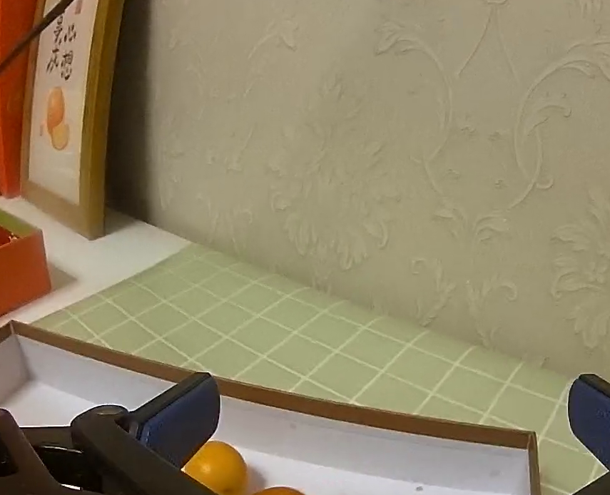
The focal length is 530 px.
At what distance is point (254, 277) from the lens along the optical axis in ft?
1.544

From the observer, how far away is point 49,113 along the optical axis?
63.6cm

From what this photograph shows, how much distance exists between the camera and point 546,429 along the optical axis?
28.6 centimetres

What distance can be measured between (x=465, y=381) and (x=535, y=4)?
0.255 m

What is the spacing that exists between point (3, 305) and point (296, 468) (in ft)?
1.011

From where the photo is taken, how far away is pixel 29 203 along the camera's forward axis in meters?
0.710

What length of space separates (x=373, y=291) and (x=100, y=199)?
1.086ft

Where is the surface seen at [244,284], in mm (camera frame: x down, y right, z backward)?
(32, -52, -456)

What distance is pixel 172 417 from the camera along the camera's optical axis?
0.107m

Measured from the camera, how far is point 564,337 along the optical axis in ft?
1.158

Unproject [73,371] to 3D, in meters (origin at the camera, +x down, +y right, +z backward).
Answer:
(0.077, -0.151, -0.314)

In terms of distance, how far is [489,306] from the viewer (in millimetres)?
387

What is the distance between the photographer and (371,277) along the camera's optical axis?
1.485ft

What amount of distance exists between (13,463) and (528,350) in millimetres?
374

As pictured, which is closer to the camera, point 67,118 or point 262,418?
point 262,418

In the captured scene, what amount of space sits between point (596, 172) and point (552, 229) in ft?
0.169

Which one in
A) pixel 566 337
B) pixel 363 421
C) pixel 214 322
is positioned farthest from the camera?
pixel 214 322

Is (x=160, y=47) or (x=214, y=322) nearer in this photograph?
(x=214, y=322)

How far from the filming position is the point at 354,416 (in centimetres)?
25.4

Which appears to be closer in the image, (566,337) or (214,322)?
(566,337)

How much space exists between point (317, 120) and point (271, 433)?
269 mm

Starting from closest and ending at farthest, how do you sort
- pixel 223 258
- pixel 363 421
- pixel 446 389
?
pixel 363 421 → pixel 446 389 → pixel 223 258

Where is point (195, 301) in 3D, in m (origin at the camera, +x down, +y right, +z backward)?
(0.044, -0.090, -0.433)
